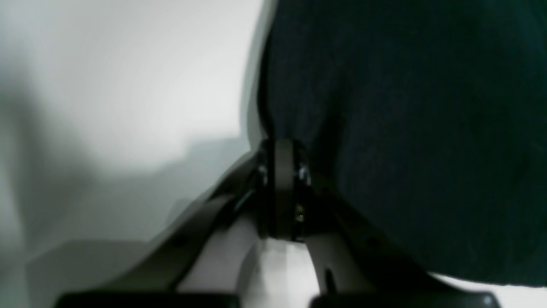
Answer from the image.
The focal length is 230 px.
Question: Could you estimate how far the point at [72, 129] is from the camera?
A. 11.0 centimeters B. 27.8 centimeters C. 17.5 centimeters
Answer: A. 11.0 centimeters

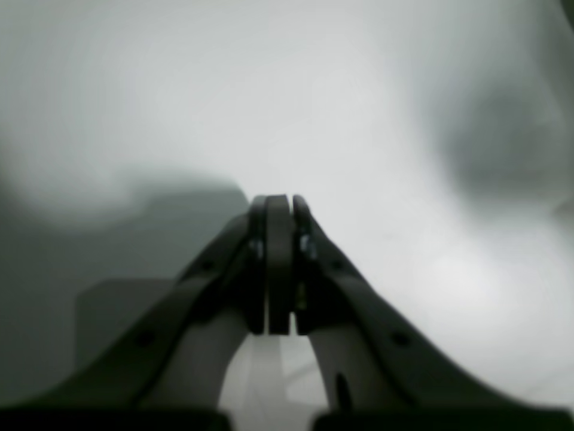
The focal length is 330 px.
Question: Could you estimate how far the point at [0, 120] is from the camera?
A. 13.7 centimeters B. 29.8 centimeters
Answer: A. 13.7 centimeters

